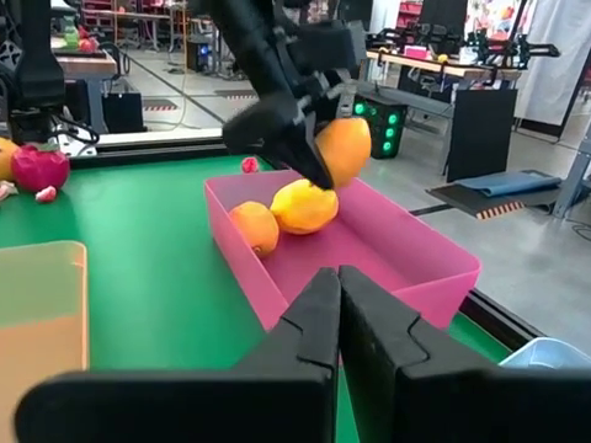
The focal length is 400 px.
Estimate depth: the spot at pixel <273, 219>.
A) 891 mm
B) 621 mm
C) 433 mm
C) 433 mm

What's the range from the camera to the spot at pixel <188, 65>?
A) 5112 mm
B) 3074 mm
A) 5112 mm

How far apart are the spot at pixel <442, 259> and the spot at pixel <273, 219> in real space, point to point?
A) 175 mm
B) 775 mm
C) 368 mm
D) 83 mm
A) 175 mm

